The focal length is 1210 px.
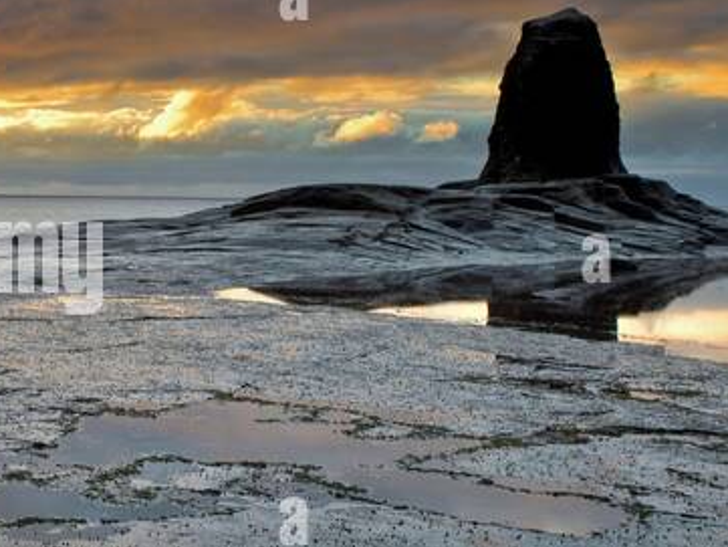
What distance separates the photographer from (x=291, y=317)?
56.2ft

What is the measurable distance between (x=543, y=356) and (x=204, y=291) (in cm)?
881

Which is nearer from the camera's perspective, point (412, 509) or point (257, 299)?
point (412, 509)

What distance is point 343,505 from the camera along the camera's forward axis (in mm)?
6770

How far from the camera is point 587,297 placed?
74.3ft

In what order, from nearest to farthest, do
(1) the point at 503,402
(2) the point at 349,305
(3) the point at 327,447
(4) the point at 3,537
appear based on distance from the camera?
1. (4) the point at 3,537
2. (3) the point at 327,447
3. (1) the point at 503,402
4. (2) the point at 349,305

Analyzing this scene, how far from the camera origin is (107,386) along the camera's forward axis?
407 inches

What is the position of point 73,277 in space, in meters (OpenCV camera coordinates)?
(-5.60, 0.04, 23.51)

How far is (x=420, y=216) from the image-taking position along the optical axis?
118ft

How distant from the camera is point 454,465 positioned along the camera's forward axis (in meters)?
8.11

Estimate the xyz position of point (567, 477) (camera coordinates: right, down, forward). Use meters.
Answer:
(1.16, 1.24, 7.93)

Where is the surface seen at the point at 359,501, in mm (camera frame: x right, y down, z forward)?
(-34, 1257, 6910)

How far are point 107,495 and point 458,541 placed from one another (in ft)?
6.15

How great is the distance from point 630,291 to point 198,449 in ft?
57.6

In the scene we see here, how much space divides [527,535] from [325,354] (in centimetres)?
698

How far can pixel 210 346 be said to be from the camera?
13589 millimetres

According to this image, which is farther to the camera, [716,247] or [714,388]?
[716,247]

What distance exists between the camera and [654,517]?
708 centimetres

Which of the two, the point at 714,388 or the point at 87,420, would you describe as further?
the point at 714,388

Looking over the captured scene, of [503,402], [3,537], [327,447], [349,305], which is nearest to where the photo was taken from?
[3,537]

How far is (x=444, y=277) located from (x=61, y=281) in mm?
8106

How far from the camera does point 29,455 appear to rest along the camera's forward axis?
7.51 m

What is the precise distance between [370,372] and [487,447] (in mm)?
3455
